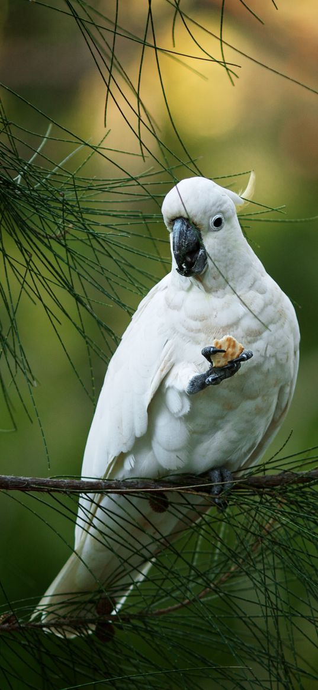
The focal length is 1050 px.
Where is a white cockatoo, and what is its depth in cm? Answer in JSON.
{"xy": [180, 394], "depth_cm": 93.8}
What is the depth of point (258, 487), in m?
0.845
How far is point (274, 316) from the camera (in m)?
0.944
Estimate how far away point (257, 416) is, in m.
0.974
